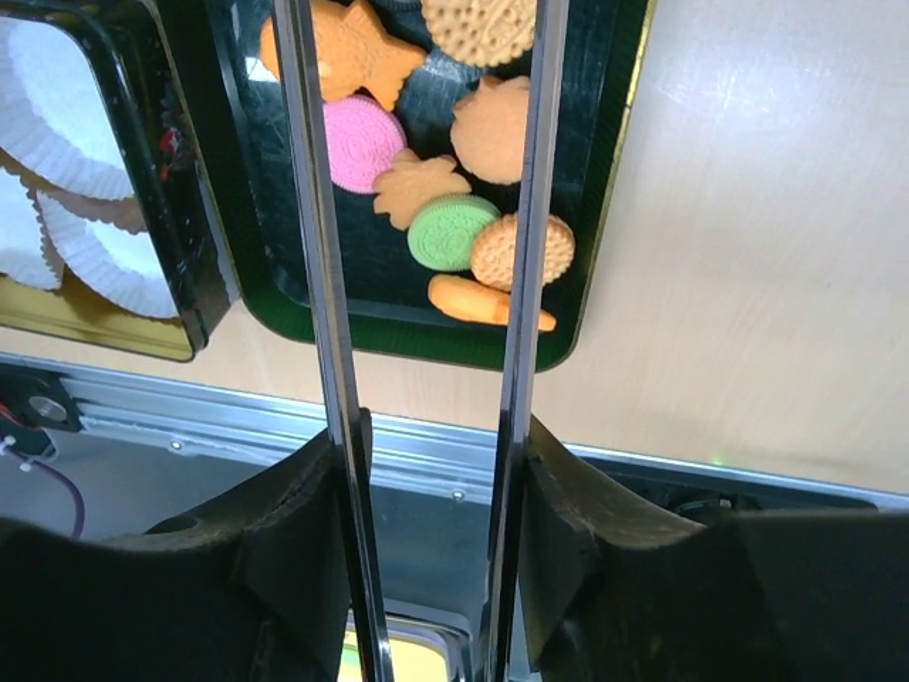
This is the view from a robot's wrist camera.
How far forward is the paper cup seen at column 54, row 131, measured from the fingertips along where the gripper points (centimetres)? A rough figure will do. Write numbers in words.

seventeen centimetres

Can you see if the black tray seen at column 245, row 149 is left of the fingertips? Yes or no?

yes

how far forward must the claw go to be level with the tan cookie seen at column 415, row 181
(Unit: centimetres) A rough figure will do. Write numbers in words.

thirteen centimetres

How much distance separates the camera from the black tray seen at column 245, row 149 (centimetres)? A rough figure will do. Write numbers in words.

twenty-seven centimetres

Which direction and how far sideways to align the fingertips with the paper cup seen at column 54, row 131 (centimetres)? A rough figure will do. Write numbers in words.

left: nineteen centimetres

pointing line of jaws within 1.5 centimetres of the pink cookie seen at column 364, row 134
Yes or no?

no

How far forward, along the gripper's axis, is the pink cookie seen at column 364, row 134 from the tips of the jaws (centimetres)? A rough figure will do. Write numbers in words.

fourteen centimetres

